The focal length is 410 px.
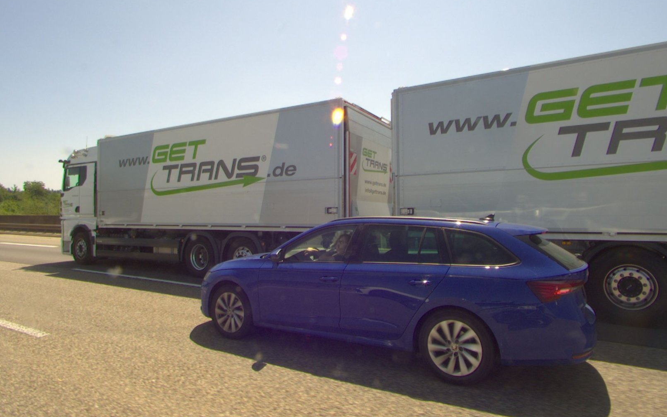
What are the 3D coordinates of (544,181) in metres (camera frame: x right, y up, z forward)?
(3.08, 0.37, 6.09)

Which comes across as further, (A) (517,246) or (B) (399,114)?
(B) (399,114)

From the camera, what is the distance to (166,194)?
10350 millimetres

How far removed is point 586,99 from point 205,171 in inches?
299

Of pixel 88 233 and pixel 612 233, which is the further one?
pixel 88 233

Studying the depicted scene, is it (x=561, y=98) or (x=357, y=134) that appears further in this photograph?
(x=357, y=134)

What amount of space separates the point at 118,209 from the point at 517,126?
1020 centimetres

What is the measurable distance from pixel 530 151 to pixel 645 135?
53.0 inches

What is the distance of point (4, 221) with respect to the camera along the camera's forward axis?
115ft

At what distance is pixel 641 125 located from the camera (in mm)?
5536

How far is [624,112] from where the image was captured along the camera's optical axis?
5632mm

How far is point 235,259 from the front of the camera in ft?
17.5

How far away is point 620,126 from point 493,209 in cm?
193

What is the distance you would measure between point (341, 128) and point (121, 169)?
276 inches

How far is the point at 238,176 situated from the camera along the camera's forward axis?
906cm

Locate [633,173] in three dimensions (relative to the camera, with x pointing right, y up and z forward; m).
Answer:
(3.98, 0.44, 5.58)

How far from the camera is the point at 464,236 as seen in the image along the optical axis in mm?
3724

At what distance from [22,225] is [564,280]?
38129mm

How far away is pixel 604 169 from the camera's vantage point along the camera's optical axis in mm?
5741

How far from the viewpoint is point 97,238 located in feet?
38.4

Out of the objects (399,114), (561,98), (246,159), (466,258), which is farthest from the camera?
(246,159)

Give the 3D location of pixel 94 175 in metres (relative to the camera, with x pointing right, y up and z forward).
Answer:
(-7.17, 0.96, 11.95)

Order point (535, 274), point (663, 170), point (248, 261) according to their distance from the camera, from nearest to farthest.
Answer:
point (535, 274) < point (248, 261) < point (663, 170)
